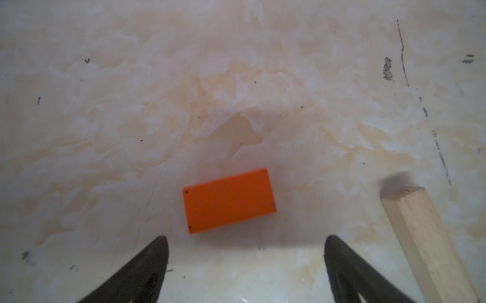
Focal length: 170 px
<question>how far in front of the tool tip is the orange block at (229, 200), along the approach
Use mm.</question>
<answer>28mm</answer>
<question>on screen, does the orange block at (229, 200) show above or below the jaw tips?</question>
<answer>above</answer>
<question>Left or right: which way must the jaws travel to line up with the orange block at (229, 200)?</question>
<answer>left</answer>
